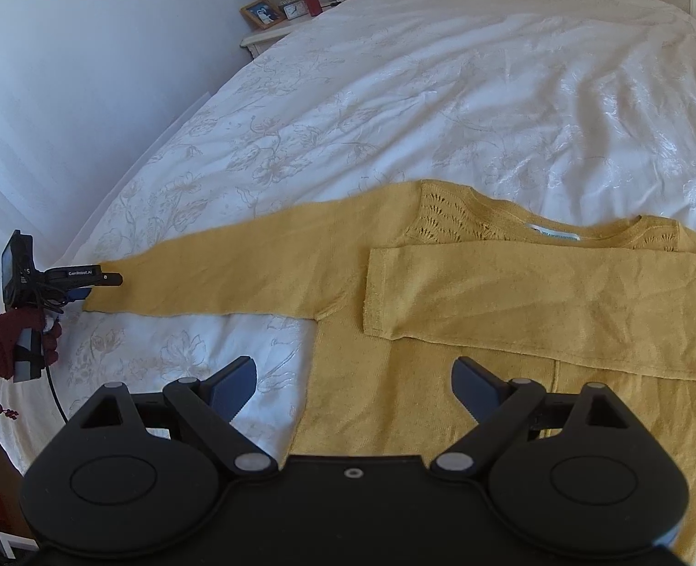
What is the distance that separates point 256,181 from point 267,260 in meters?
0.152

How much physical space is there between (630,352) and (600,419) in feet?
0.711

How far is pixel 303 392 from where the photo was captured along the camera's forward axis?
285 mm

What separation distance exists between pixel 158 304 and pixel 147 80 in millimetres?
1230

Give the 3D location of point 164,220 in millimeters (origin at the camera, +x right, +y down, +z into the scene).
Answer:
(-275, -94, 456)

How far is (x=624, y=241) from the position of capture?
0.828 feet

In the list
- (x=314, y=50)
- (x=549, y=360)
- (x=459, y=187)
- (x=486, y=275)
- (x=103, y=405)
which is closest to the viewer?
(x=103, y=405)

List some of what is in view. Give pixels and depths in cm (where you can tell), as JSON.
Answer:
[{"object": "dark red glove", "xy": [12, 344]}, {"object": "small clock", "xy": [295, 10], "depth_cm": 125.1}, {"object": "yellow sweater", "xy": [443, 385]}]

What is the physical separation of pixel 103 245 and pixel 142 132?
963 millimetres

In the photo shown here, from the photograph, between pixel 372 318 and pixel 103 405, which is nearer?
pixel 103 405

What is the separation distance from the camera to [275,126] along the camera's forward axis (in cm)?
51.8

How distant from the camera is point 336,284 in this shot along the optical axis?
327 millimetres

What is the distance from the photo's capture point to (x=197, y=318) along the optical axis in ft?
1.163

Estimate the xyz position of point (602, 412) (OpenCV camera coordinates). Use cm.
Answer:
(6.8, 3.5, 6.8)

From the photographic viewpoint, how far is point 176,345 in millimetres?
345

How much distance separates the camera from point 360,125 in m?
0.452

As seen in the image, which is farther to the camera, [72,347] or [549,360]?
[72,347]

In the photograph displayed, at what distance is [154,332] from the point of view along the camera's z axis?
36.1cm
